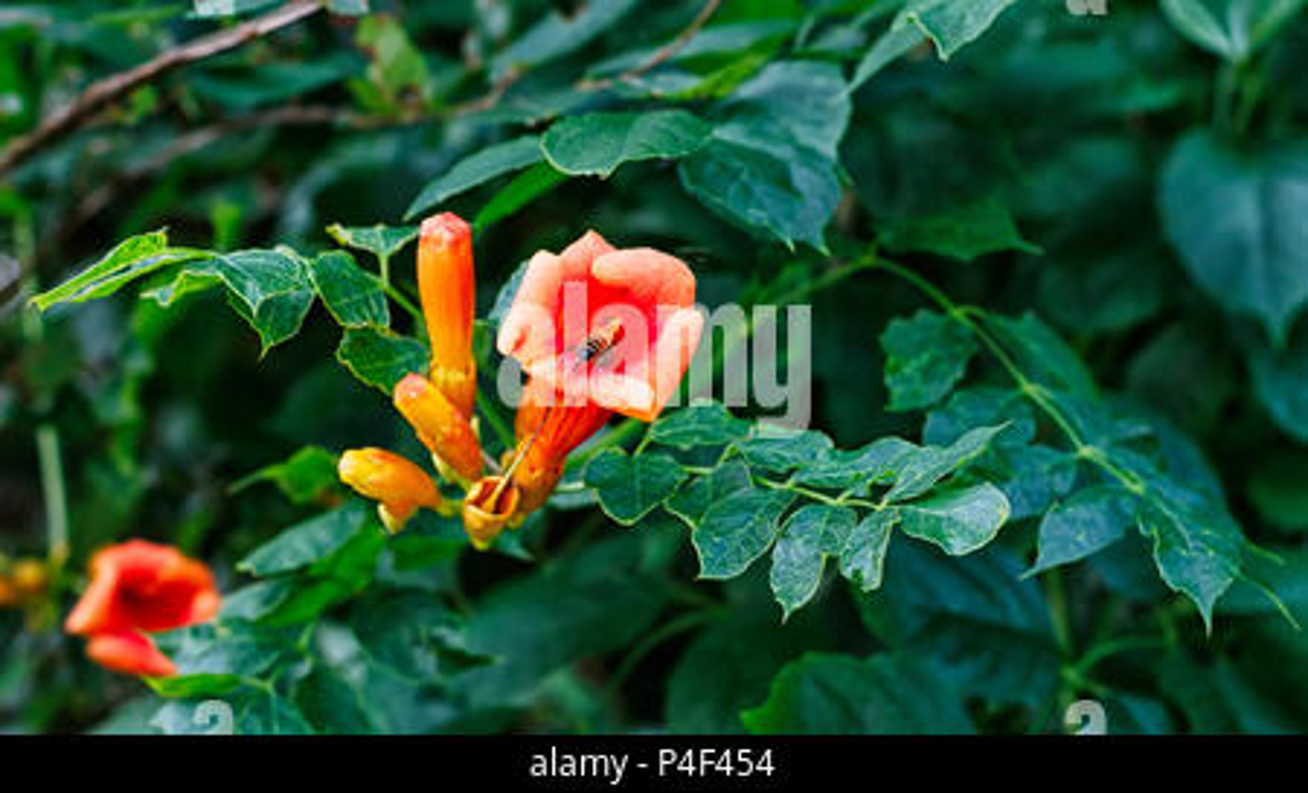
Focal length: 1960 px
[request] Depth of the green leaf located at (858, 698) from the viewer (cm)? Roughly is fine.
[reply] approximately 54 cm
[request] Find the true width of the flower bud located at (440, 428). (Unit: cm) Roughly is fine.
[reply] approximately 1 cm
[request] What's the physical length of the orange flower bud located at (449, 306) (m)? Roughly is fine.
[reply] approximately 0.05 m
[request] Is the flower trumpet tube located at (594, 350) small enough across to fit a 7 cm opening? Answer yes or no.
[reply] yes
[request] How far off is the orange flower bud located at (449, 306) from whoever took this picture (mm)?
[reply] approximately 444 mm
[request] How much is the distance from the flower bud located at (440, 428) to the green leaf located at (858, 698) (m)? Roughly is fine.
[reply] approximately 0.16 m
